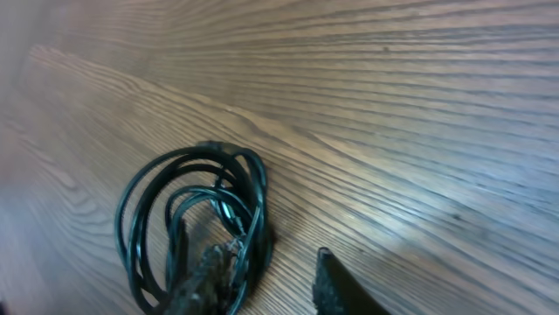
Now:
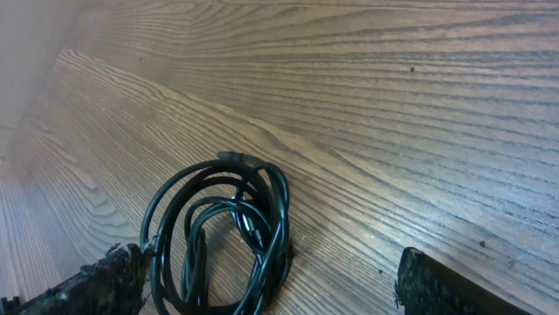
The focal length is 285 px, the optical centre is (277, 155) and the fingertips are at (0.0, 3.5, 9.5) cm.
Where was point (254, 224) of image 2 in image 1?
[234, 211]
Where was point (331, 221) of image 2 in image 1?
[311, 204]
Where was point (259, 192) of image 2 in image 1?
[238, 179]
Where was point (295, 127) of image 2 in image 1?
[273, 112]
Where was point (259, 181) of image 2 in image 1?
[237, 168]
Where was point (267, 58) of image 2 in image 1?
[243, 45]
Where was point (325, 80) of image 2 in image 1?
[301, 64]
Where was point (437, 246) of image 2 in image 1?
[415, 222]
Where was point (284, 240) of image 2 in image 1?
[263, 225]
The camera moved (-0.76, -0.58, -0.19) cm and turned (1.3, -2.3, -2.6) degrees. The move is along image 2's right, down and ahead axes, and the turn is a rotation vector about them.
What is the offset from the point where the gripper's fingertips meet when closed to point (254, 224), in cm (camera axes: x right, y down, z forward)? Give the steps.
Match in image 1: (234, 211)
Lens distortion: small
With the camera's turn undone = (234, 211) rotated by (-1.3, 2.3, 2.6) degrees = (243, 216)
Disparity in x = 243 − 254 = -11 px
Pixels from centre = 243 − 277 = -34 px
Depth = (focal length × move right − pixels from centre × move ahead) / disparity = (285 × (-0.76) − (-34) × (-0.19)) / (-11) = (-216.6 − 6.46) / (-11) = -223.06 / (-11) = 20.3 cm
Right of the camera = (x − centre x) × depth / focal length = (254 − 277) × 20.3 / 285 = -1.6 cm
Down from the camera = (y − centre y) × depth / focal length = (224 − 155) × 20.3 / 285 = 4.9 cm
Offset = (right, down, depth) − fingertips = (-1.6, 4.9, 20.3) − (0.0, 3.5, 9.5) = (-1.6, 1.4, 10.8) cm
Between the fingers? no
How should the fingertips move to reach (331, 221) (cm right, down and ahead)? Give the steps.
Match in image 1: (311, 204)
Lens distortion: small
With the camera's turn undone = (311, 204) rotated by (-1.3, 2.3, 2.6) degrees = (320, 213)
Disparity in x = 320 − 331 = -11 px
Pixels from centre = 320 − 277 = 43 px
Depth = (focal length × move right − pixels from centre × move ahead) / disparity = (285 × (-0.76) − 43 × (-0.19)) / (-11) = (-216.6 − (-8.17)) / (-11) = -208.43 / (-11) = 18.9 cm
Right of the camera = (x − centre x) × depth / focal length = (331 − 277) × 18.9 / 285 = 3.6 cm
Down from the camera = (y − centre y) × depth / focal length = (221 − 155) × 18.9 / 285 = 4.4 cm
Offset = (right, down, depth) − fingertips = (3.6, 4.4, 18.9) − (0.0, 3.5, 9.5) = (3.6, 0.9, 9.4) cm
Between the fingers? no
